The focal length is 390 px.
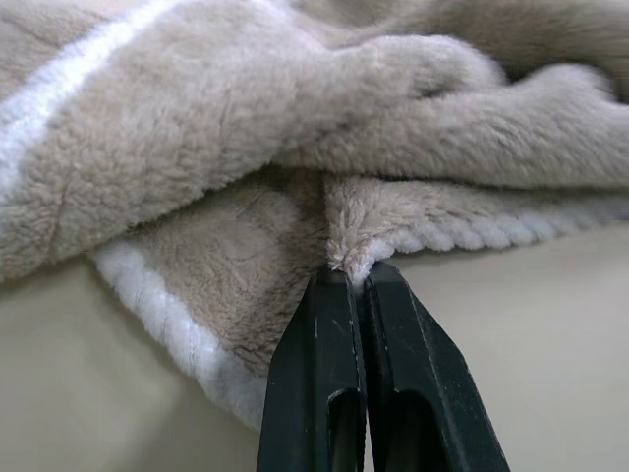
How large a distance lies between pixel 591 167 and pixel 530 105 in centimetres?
2.2

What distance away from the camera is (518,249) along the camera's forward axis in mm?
98

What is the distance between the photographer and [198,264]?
0.09m

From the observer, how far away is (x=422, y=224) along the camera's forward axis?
3.62 inches

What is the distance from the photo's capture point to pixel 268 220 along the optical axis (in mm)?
100

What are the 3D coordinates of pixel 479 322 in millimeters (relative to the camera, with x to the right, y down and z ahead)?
(39, 20, 89)

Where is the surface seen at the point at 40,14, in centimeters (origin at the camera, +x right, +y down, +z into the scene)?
(-6.7, -5.5, 9.5)

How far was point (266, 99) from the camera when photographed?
8.0cm

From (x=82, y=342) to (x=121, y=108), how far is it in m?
0.06

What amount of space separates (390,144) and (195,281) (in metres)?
0.06

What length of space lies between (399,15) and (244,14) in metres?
0.05

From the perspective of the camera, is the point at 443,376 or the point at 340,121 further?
the point at 340,121

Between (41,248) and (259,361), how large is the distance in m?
0.05

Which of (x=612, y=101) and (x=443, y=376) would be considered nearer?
(x=443, y=376)

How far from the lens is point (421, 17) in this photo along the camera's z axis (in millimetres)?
108

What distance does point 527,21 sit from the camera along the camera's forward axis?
0.310 feet

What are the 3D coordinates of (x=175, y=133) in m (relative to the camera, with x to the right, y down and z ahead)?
(-0.027, -0.020, 0.076)

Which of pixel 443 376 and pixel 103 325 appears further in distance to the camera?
pixel 103 325

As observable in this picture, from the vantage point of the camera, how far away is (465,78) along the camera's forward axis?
0.09 metres

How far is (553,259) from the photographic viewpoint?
0.323ft
